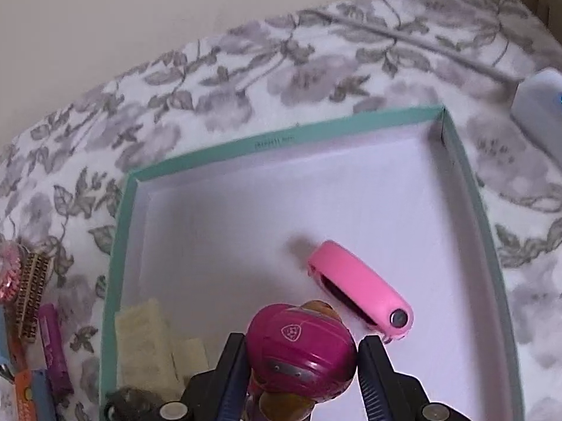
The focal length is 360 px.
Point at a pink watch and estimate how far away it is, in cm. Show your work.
Position in the image: (340, 273)
Edge pixels: (314, 250), (407, 331)
Size in pixels = √((407 − 314)² + (331 − 250)²) = 123 px
Physical size ≈ 5.5 cm
Distance from the camera = focal length × physical size / size in pixels = 360 × 5.5 / 123 = 16.1 cm
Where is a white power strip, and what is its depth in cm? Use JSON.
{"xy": [552, 111], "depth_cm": 18.8}
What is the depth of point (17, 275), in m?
0.265
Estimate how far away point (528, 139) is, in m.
0.214
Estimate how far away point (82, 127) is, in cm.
35.1
